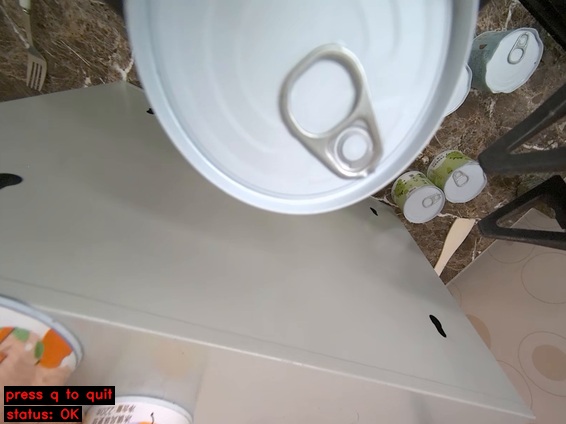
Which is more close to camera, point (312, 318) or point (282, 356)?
point (282, 356)

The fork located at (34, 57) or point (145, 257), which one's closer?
point (145, 257)

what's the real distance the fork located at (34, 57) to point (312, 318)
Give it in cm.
52.0 cm

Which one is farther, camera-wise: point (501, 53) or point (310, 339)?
point (501, 53)

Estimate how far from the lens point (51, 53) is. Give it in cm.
37.3 cm

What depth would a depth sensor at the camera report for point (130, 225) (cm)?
18.2 cm

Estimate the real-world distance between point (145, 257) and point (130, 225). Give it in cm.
3.2 cm

